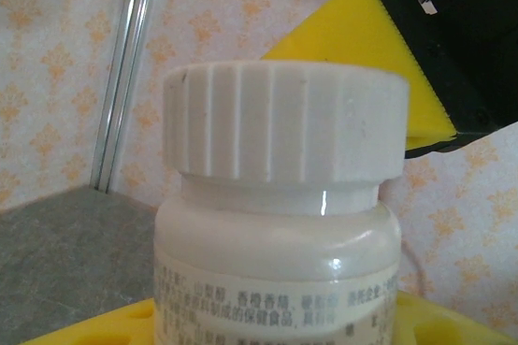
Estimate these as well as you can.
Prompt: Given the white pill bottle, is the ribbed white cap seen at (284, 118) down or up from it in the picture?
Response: Up

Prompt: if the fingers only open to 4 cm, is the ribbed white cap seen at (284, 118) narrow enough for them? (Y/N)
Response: Y

